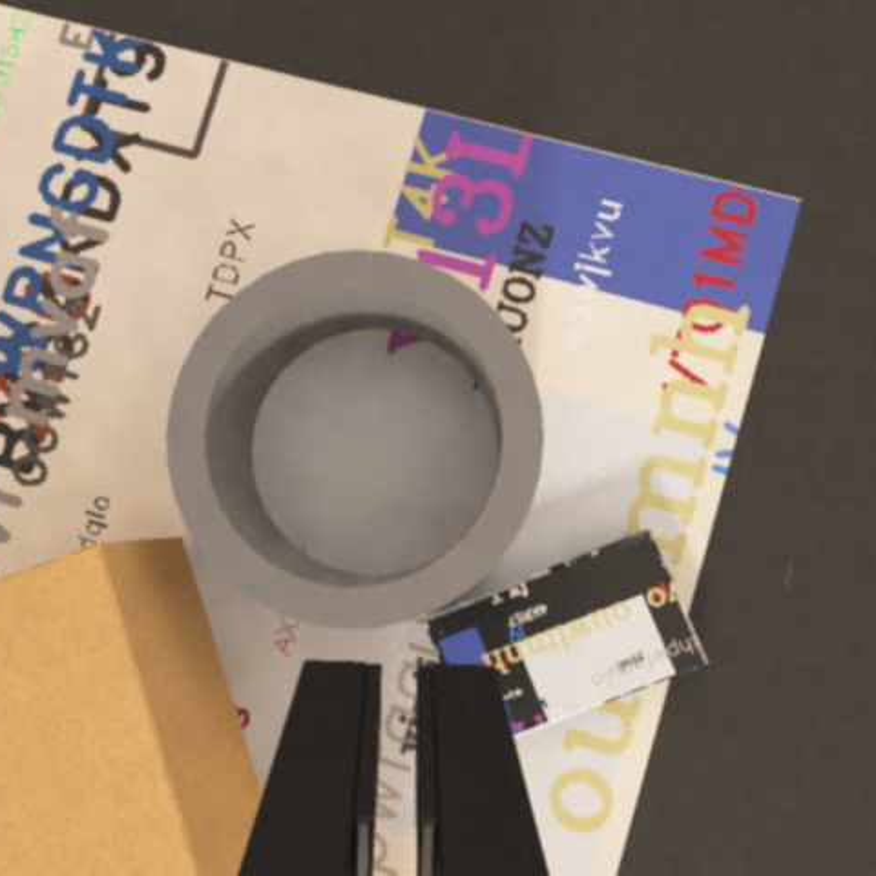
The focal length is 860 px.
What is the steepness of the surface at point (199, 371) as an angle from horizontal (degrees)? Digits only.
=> 0
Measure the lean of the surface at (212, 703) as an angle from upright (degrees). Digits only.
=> 0
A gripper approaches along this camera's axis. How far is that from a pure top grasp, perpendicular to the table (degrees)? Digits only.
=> 6
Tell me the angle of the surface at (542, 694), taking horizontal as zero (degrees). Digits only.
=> 0
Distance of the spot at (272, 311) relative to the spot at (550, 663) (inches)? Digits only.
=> 4.9
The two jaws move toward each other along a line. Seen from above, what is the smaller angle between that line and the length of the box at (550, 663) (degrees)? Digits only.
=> 23
